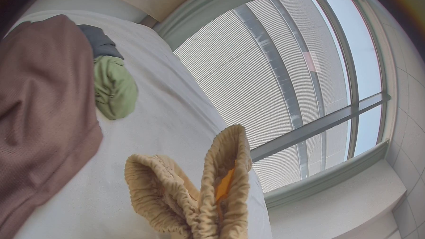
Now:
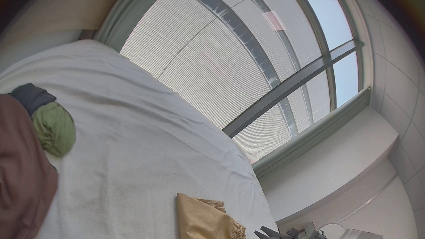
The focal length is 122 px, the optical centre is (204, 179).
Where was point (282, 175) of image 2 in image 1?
[289, 211]
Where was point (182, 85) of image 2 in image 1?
[220, 101]
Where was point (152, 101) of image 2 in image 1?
[199, 106]
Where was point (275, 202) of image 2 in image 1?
[276, 236]
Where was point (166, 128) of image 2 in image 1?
[209, 136]
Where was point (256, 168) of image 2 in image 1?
[266, 198]
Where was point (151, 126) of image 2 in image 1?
[199, 129]
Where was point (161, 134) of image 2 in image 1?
[206, 140]
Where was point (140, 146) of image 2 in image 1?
[190, 144]
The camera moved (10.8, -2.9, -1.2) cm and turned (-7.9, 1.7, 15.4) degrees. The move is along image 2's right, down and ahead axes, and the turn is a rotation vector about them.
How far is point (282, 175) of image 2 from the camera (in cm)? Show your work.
Same point in image 1: (289, 211)
Lens distortion: too large to triangulate
Estimated depth ≈ 183.3 cm
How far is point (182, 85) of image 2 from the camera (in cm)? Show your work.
Same point in image 1: (220, 101)
Lens distortion: too large to triangulate
Estimated depth ≈ 94.3 cm
